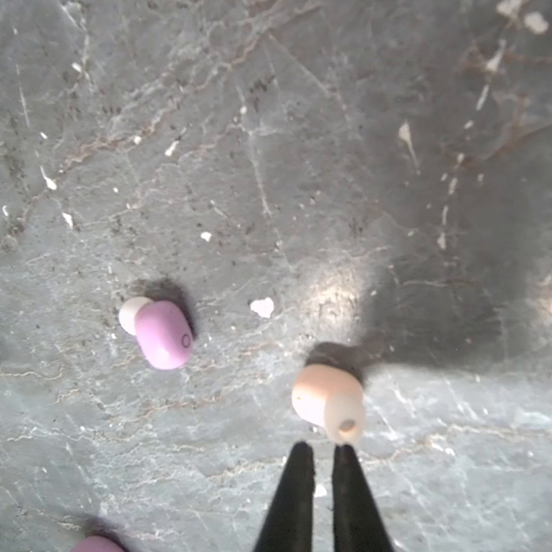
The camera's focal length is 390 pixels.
Operator: I'd like the distance from the camera to the lilac earbud @ <150, 320>.
Robot: 12.2 cm
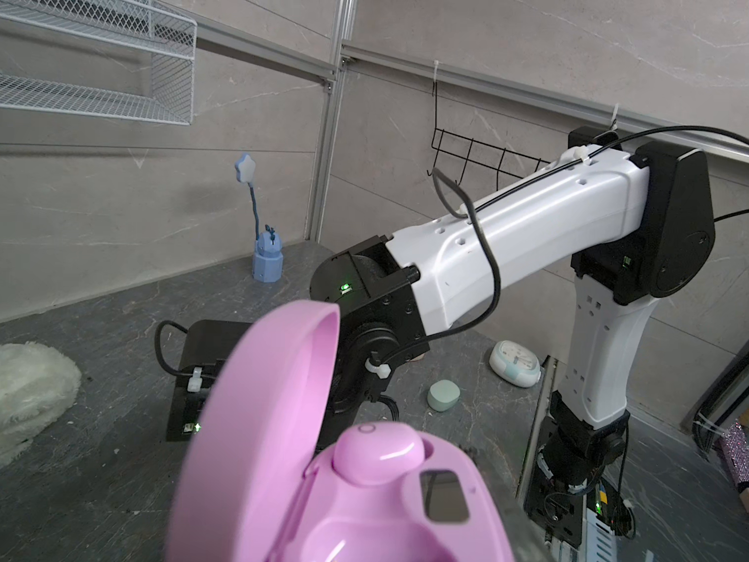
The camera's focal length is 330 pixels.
Operator: I'd like the distance from the camera to the lilac earbud.
Robot: 7.4 cm
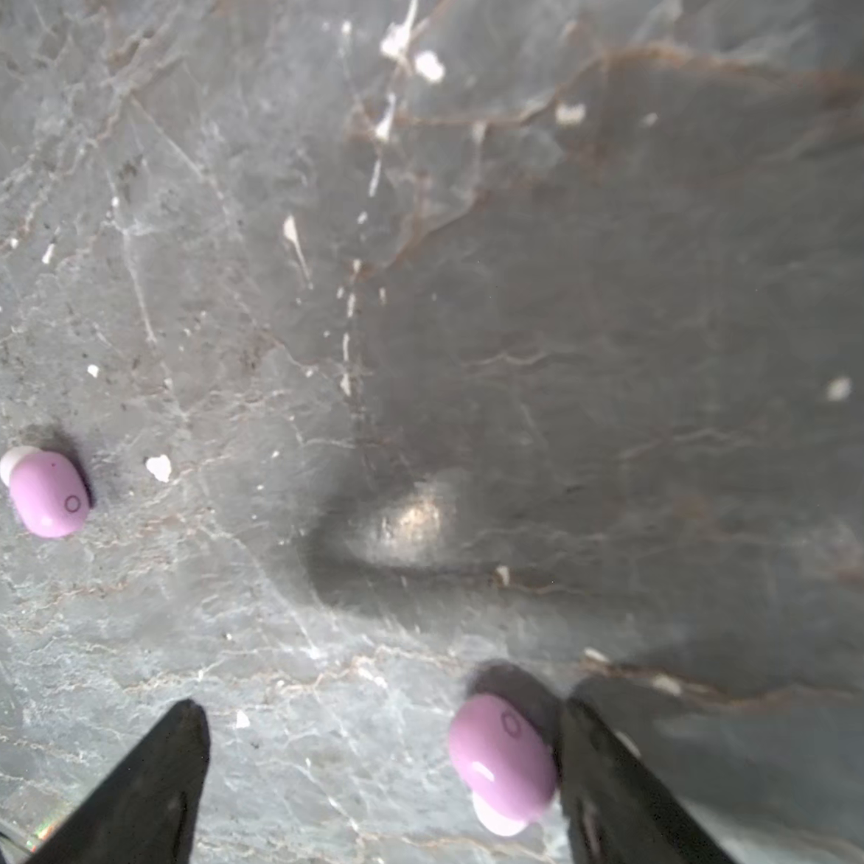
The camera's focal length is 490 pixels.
Operator: I'd like the distance from the camera to the lilac earbud @ <47, 489>.
Robot: 12.6 cm
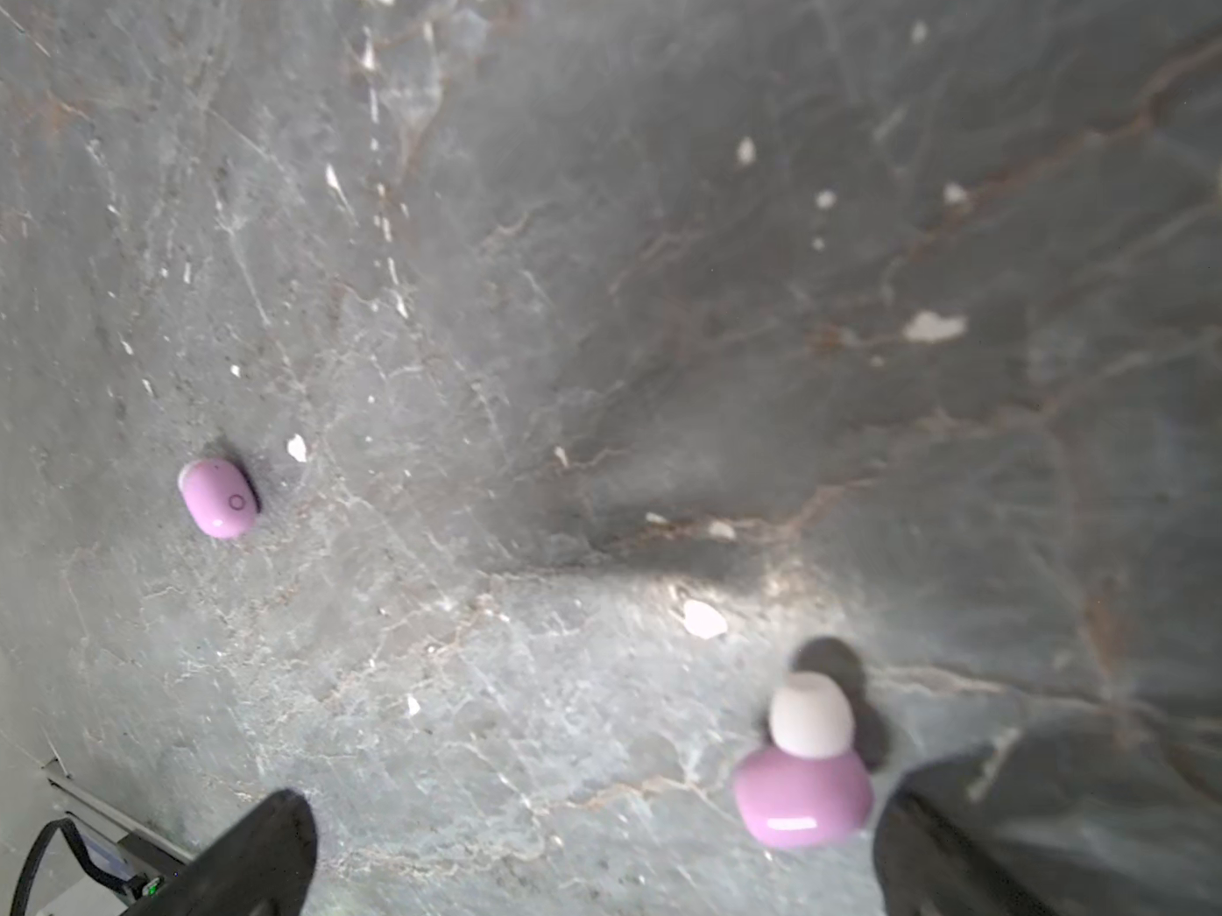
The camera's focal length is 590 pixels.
Operator: I'd like the distance from the camera to the lilac charging case @ <217, 493>.
Robot: 16.3 cm
